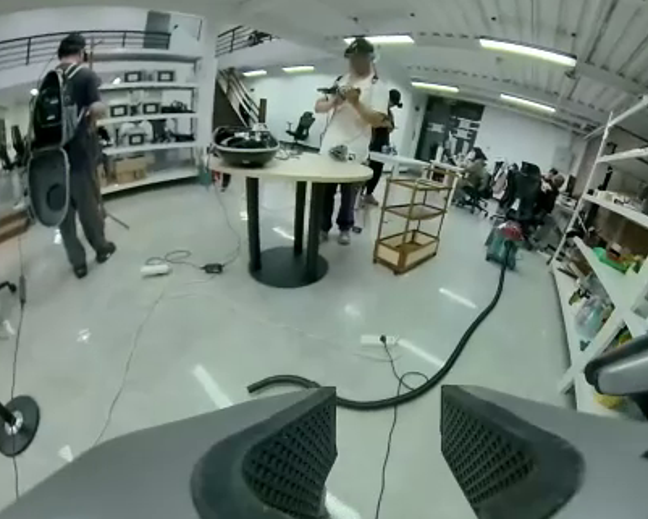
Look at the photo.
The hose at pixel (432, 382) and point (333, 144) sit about 69.8 in from each other.
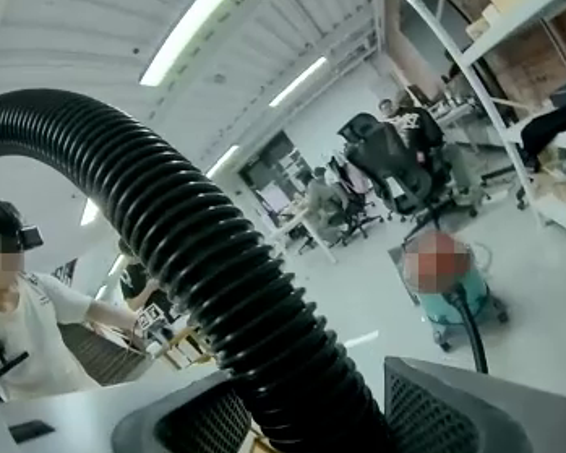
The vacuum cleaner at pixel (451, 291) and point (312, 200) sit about 96.6 in from each other.
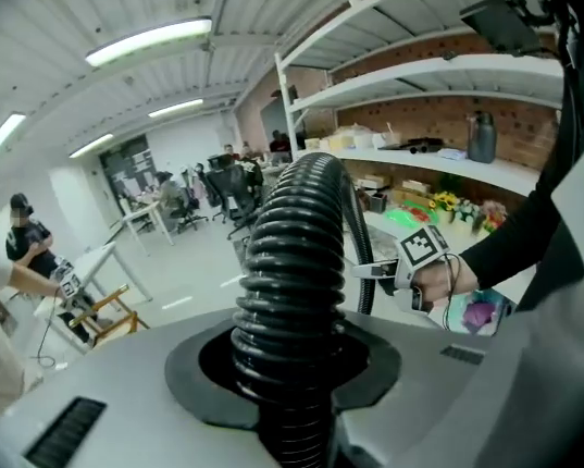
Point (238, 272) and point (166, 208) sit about 81.7 in from each other.
